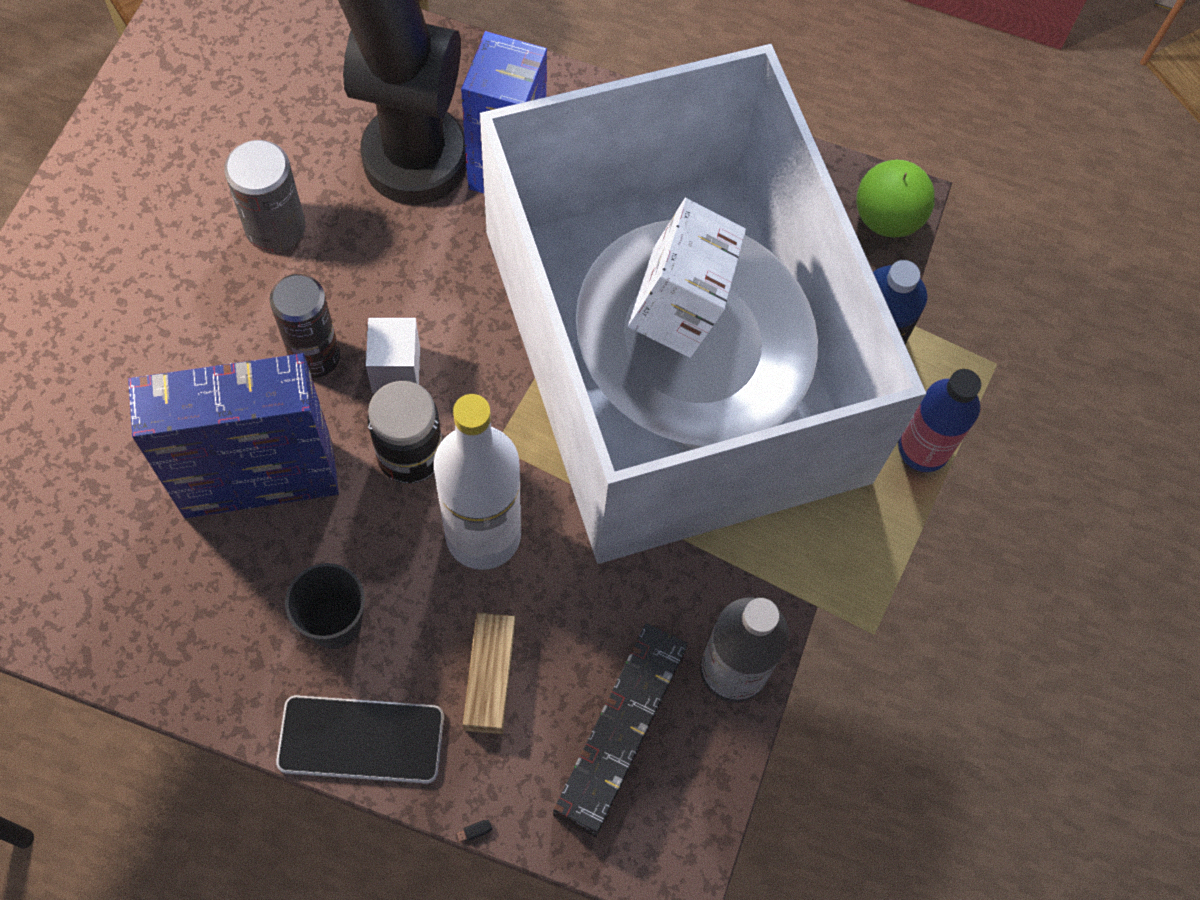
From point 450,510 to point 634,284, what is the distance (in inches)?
12.01

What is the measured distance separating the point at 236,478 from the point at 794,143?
0.633m

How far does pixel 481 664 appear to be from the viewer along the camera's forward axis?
139.1 centimetres

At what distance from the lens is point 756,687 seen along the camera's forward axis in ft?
4.491

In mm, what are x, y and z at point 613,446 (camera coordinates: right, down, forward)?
(14, -4, 1508)

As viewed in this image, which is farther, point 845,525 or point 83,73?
point 83,73

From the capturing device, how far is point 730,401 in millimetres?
1426

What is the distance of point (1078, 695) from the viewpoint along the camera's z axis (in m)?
2.300

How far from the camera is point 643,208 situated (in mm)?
1621

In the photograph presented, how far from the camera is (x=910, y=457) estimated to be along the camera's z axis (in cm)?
150.2

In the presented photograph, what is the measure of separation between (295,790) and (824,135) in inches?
58.48

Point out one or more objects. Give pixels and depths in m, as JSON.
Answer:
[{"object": "phone", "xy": [360, 739], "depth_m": 1.376}, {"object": "jar", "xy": [404, 431], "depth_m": 1.387}]

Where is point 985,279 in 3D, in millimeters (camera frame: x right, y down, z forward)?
(685, -303, 2587)

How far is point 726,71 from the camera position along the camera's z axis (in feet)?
4.761

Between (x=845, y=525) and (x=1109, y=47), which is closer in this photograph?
(x=845, y=525)

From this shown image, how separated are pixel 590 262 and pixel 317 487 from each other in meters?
0.390

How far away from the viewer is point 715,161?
160.1cm

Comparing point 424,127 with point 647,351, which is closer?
point 647,351
